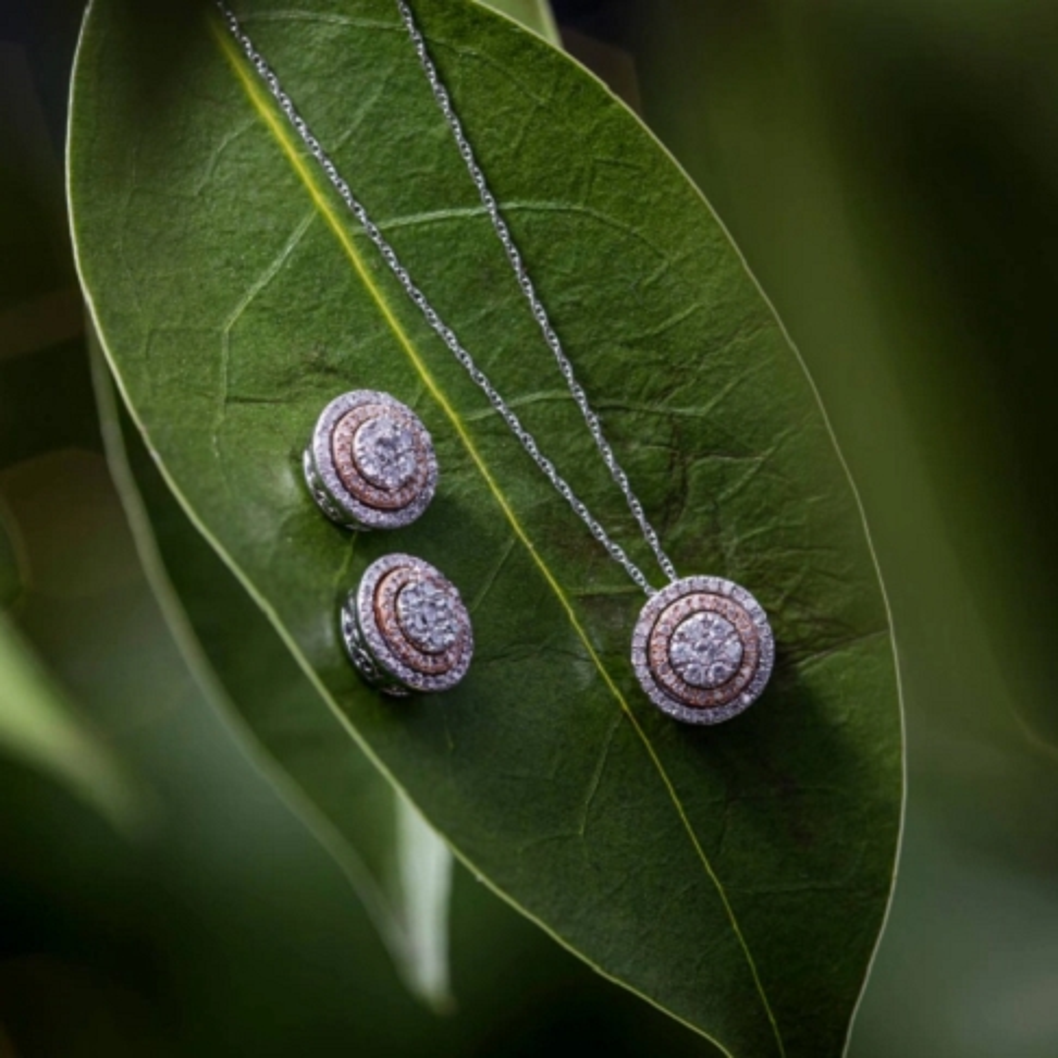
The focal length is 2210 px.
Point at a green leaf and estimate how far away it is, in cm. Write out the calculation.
Pixel: (288, 721)
Opposite edges: (96, 360), (449, 1004)
Apparent size = sqrt((449 - 96)^2 + (1004 - 360)^2) = 734 px
True size ≈ 5.6 cm
Depth = focal length * true size / apparent size = 2210 * 5.6 / 734 = 16.9 cm
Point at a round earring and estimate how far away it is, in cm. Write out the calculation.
Pixel: (408, 628)
Opposite edges: (373, 562), (440, 689)
Apparent size = sqrt((440 - 373)^2 + (689 - 562)^2) = 144 px
True size ≈ 1.0 cm
Depth = focal length * true size / apparent size = 2210 * 1.0 / 144 = 15.3 cm
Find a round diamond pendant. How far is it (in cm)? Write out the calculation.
Pixel: (704, 649)
Opposite edges: (699, 577), (708, 721)
Apparent size = sqrt((708 - 699)^2 + (721 - 577)^2) = 144 px
True size ≈ 1.1 cm
Depth = focal length * true size / apparent size = 2210 * 1.1 / 144 = 16.9 cm
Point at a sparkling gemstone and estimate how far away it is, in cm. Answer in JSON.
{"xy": [706, 651], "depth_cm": 16.5}
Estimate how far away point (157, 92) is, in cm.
15.3
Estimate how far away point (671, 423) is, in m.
0.17
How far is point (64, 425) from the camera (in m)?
0.19
